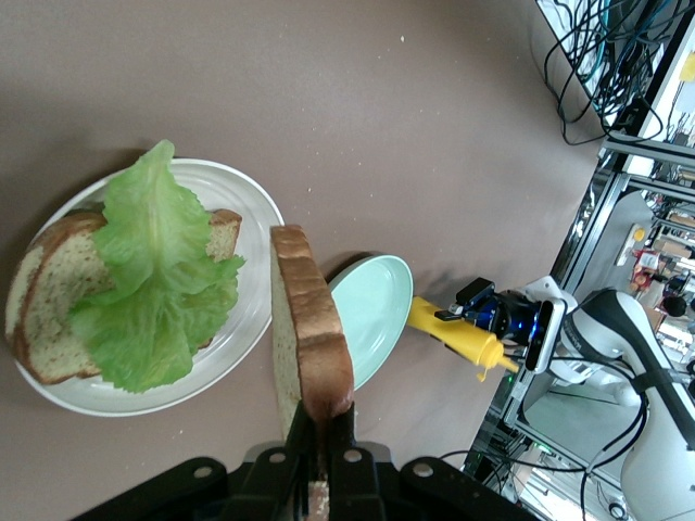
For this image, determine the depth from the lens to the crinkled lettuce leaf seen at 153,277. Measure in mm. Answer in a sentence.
From the viewpoint of this photo, the crinkled lettuce leaf seen at 153,277 is 260 millimetres away.

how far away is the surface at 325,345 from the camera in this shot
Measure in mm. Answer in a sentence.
The surface at 325,345 lies at roughly 144 millimetres from the camera.

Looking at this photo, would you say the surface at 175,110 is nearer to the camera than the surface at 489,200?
Yes.

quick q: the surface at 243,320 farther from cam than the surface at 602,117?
No.

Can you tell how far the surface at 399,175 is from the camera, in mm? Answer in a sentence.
The distance between the lens and the surface at 399,175 is 494 millimetres.

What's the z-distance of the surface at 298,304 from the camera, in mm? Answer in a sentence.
From the lens, the surface at 298,304 is about 158 millimetres away.

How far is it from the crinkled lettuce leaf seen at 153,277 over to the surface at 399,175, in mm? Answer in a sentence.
The crinkled lettuce leaf seen at 153,277 and the surface at 399,175 are 315 millimetres apart.

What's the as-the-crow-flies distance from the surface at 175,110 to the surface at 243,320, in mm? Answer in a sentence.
The estimated distance from the surface at 243,320 to the surface at 175,110 is 185 millimetres.

